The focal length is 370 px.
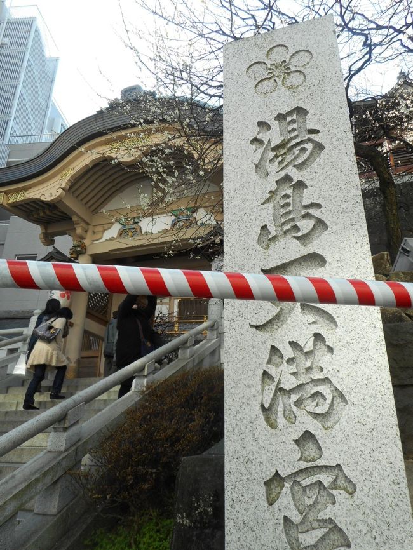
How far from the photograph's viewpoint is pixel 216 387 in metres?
4.53

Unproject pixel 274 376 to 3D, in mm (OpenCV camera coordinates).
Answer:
(466, 691, 2537)

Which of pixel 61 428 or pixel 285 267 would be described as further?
pixel 61 428

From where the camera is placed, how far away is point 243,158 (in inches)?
130

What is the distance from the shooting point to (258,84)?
3.52 metres

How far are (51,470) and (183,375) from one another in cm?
206

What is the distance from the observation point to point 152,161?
25.7 ft

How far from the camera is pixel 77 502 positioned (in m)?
3.12

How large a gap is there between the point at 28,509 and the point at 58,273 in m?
2.75

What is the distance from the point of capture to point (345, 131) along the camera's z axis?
3086 millimetres

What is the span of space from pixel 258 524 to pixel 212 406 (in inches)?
75.6

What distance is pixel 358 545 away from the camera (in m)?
2.06

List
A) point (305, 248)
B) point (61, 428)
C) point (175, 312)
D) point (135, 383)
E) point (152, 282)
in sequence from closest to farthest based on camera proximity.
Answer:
point (152, 282)
point (305, 248)
point (61, 428)
point (135, 383)
point (175, 312)

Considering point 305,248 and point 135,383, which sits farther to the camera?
point 135,383

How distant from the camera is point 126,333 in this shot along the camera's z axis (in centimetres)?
491

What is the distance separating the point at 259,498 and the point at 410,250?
11.8 ft

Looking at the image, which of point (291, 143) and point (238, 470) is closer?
point (238, 470)

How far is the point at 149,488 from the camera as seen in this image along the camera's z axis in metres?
3.01

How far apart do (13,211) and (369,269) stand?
901 cm

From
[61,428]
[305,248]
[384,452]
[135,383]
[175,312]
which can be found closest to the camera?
[384,452]

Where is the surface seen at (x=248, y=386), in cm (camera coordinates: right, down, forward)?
(29, 77, 258)

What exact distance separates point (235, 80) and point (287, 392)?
2.91m

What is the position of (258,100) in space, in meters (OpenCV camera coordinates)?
(0.49, -1.62, 3.45)
